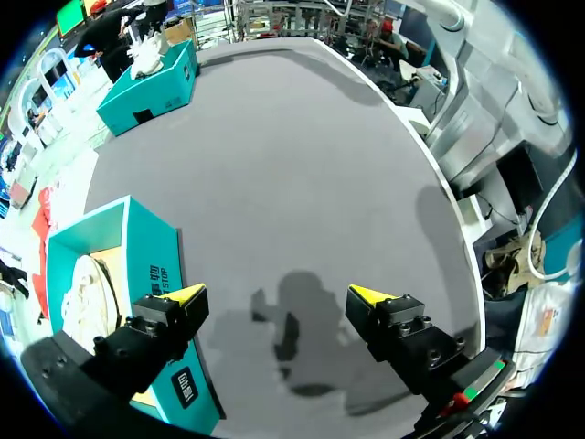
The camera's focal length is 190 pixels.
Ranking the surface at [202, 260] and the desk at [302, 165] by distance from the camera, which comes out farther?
desk at [302, 165]

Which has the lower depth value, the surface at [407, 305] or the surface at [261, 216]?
surface at [407, 305]

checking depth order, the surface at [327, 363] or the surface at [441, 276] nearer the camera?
surface at [327, 363]

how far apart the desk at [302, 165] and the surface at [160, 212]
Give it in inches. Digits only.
11.8

